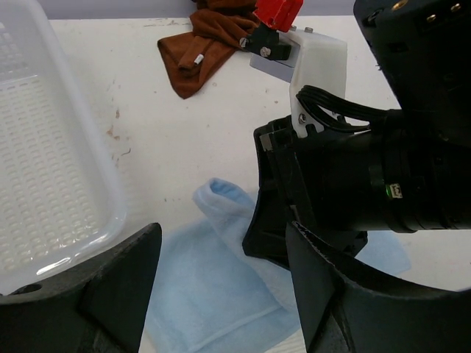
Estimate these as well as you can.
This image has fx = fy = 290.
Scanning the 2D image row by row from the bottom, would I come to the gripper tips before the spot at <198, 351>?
no

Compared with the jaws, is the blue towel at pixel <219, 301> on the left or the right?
left

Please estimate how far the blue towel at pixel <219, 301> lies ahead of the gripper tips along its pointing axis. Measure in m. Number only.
0.040

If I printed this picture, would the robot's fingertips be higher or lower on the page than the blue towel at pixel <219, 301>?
higher

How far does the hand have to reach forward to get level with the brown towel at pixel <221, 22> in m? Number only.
0.442

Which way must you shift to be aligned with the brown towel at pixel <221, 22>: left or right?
left

